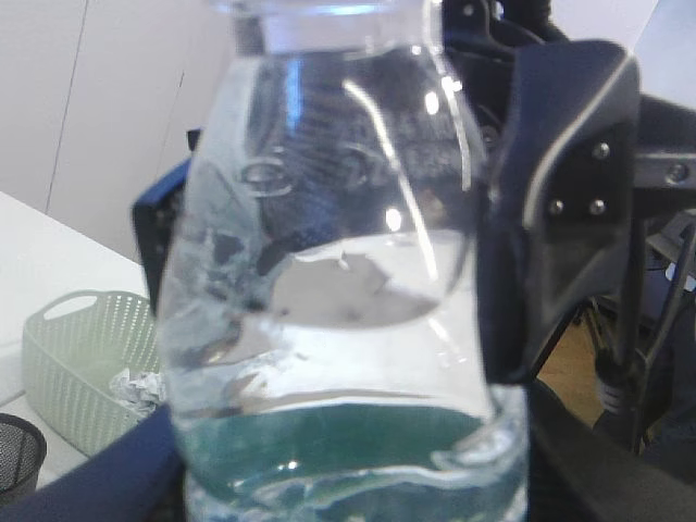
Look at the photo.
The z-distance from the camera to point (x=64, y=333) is 59.2 cm.
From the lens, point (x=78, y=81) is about 118.5 cm away.
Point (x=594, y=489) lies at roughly 6.7 cm from the camera.
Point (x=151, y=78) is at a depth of 139.0 cm.
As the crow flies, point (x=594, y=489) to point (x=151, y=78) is 149.9 cm.
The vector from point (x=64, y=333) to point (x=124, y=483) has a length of 59.8 cm.
